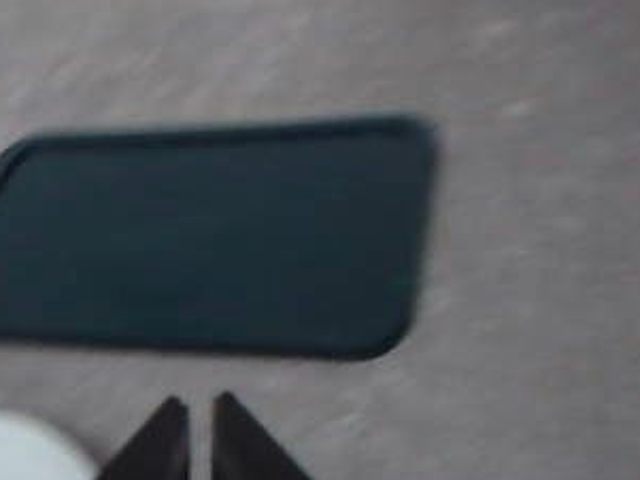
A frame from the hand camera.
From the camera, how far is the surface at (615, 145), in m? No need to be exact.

0.48 meters, roughly.

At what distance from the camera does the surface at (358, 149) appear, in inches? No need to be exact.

That's 20 inches.

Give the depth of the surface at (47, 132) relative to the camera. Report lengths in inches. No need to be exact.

Around 23 inches.

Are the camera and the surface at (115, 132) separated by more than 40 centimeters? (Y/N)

Y

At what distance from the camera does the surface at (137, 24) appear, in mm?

671 millimeters from the camera.

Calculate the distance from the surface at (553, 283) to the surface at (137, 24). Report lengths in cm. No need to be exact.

The distance is about 38 centimeters.

